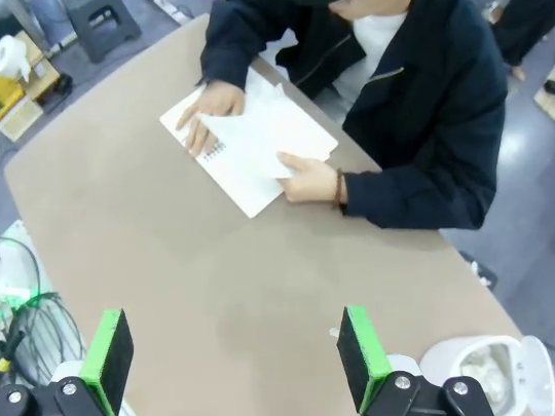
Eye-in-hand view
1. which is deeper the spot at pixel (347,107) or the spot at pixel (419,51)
spot at pixel (347,107)
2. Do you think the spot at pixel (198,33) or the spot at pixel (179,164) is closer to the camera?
spot at pixel (179,164)
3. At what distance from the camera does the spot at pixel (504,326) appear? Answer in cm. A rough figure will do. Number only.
55
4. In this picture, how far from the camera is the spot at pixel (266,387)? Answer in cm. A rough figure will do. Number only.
54
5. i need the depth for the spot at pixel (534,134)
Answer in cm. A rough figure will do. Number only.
167
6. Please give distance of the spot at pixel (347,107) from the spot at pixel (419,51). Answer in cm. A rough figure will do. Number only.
32
